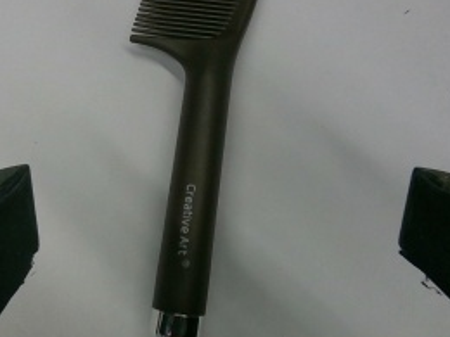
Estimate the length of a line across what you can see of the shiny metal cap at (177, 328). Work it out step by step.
Physical size ≈ 1.4 cm
Endpoints: (155, 325), (198, 332)
Size in pixels = √((198 - 155)² + (332 - 325)²) = 44 px
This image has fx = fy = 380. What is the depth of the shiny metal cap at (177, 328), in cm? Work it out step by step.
Depth = focal length · physical size / size in pixels = 380 · 1.4 / 44 = 12.1 cm
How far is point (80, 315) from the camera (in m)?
0.143
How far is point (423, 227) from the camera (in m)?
0.083
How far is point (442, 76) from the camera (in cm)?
17.3
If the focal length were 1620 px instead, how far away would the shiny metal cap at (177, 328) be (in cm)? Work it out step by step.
Depth = focal length · physical size / size in pixels = 1620 · 1.4 / 44 = 51.5 cm
